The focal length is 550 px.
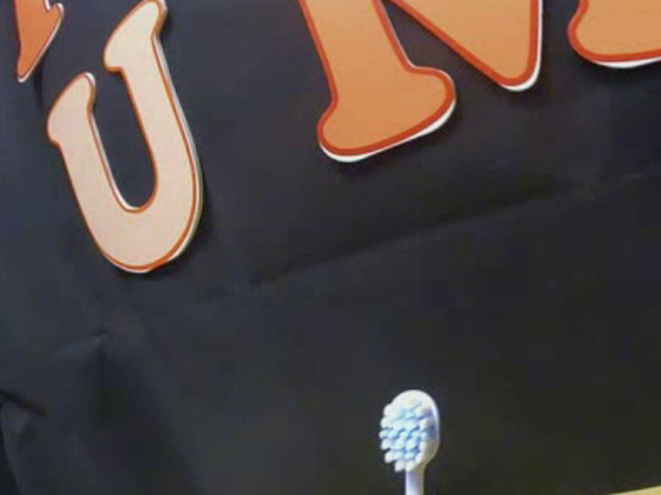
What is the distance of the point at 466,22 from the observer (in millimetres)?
342

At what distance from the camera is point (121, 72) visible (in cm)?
54.0

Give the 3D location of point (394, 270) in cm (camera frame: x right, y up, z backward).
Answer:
(5.0, -2.0, -42.2)

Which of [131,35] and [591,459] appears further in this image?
[131,35]

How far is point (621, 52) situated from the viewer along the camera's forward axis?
0.29 metres

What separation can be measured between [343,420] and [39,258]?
1.645 ft

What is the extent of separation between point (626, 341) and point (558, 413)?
0.09 m

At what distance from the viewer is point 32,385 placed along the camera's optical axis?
669 mm

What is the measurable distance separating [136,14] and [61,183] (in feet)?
0.87

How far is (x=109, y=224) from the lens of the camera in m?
0.60

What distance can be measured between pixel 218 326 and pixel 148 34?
1.173 ft

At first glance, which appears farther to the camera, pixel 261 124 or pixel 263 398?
pixel 263 398

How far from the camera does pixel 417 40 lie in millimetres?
364

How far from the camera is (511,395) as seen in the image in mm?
397

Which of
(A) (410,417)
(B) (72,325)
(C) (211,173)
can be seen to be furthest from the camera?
(B) (72,325)

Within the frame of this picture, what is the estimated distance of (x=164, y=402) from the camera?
60.8 centimetres

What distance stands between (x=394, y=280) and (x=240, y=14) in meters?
0.30

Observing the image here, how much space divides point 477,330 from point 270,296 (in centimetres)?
19.5

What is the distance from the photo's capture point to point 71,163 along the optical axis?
0.62 meters

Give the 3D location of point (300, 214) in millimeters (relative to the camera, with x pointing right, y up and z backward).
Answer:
(-26, 32, -455)

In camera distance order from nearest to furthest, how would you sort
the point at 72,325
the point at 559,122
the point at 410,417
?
1. the point at 410,417
2. the point at 559,122
3. the point at 72,325

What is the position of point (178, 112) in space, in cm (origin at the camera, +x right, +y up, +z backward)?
(-15.1, 15.1, -50.1)

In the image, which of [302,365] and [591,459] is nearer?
[591,459]
